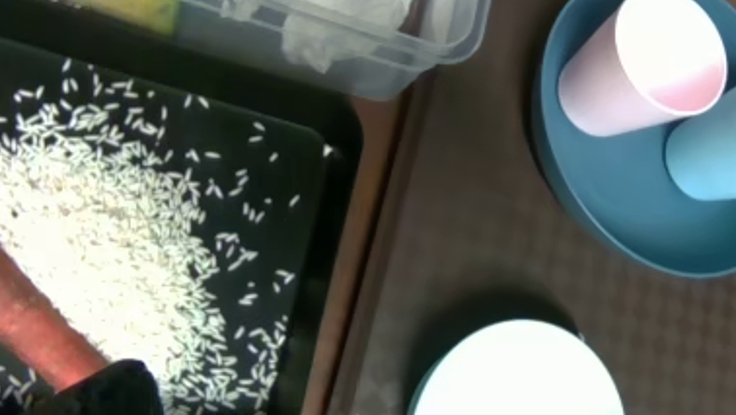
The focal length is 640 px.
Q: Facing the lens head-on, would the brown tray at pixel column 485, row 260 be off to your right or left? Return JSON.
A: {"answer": "left"}
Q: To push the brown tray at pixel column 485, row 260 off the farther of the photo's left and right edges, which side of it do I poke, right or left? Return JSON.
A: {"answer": "right"}
